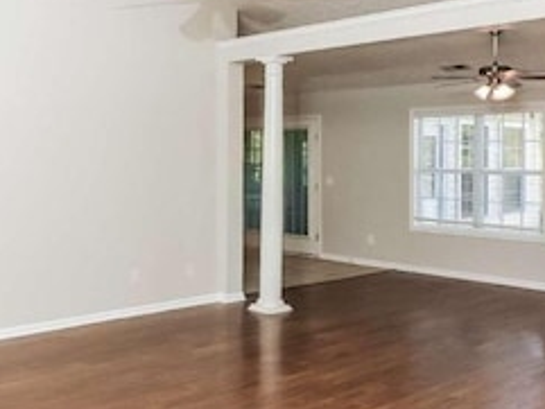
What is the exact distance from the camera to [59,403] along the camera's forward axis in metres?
4.26

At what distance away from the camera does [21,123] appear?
19.0ft

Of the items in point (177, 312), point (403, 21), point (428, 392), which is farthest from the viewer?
point (177, 312)

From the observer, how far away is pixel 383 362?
530cm

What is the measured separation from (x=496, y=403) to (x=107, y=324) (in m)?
3.25

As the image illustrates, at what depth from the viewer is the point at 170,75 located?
22.6 ft

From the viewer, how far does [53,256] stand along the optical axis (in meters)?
6.05

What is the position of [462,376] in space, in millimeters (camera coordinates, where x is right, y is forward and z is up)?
(1207, 4991, -1104)

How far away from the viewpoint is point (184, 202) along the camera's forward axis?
23.2 ft

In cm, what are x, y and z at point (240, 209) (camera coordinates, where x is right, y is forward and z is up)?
(-33, 749, -4)

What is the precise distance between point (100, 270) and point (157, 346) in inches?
45.0

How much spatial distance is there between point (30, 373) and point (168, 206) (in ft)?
8.05

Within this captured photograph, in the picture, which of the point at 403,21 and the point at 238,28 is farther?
the point at 238,28

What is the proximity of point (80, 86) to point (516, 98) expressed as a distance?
5039mm

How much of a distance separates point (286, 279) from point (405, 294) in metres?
1.52

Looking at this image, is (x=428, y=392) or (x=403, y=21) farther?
(x=403, y=21)

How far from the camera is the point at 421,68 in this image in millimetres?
8749

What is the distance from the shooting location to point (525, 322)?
671 cm

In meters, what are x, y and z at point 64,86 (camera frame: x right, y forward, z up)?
(-1.72, 6.08, 0.97)

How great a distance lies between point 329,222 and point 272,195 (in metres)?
3.75

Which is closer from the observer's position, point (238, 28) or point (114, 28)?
point (114, 28)

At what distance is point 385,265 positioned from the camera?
998 centimetres

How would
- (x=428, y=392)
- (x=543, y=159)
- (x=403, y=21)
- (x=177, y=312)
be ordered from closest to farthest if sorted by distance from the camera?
1. (x=428, y=392)
2. (x=403, y=21)
3. (x=177, y=312)
4. (x=543, y=159)
